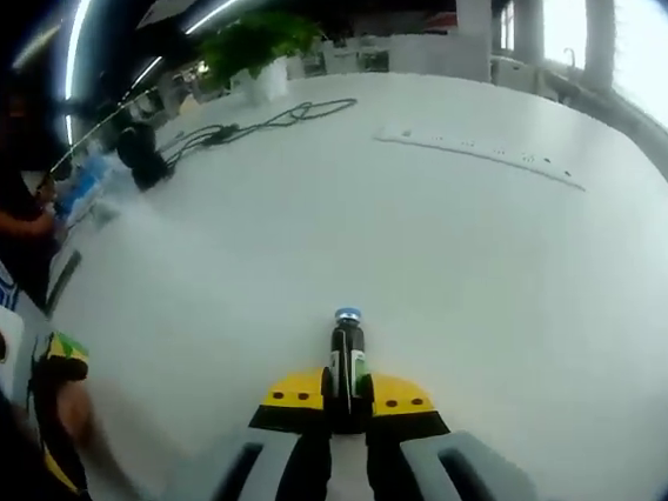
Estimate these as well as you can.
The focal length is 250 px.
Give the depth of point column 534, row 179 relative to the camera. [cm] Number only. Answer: 20.2
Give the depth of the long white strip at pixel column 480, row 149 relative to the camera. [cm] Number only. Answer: 25.2
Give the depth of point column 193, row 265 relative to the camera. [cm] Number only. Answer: 20.9
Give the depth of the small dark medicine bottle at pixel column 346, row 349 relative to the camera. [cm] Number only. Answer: 11.0
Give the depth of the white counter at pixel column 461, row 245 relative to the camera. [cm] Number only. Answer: 16.7
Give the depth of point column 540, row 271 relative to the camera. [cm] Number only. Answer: 13.6
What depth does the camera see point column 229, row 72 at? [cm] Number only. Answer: 50.6
